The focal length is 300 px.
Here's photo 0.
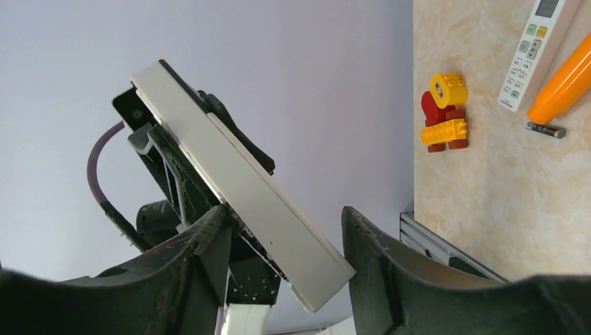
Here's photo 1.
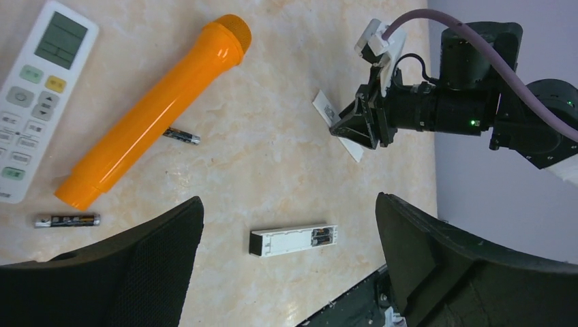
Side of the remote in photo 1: left.
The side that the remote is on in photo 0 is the right.
